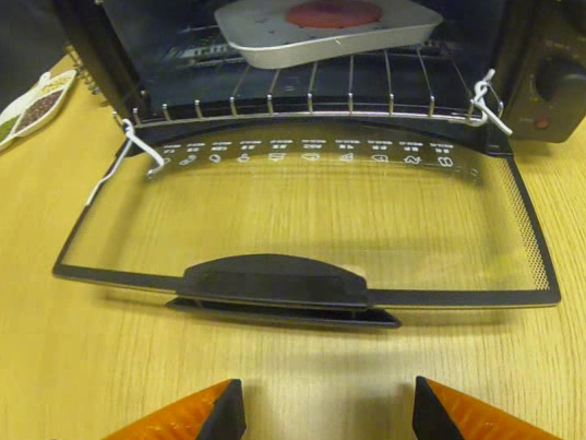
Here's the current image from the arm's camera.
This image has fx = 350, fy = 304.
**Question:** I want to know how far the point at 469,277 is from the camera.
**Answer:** 17.3 cm

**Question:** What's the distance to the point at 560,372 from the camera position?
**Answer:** 13.0 cm

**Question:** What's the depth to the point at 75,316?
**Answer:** 20.2 cm

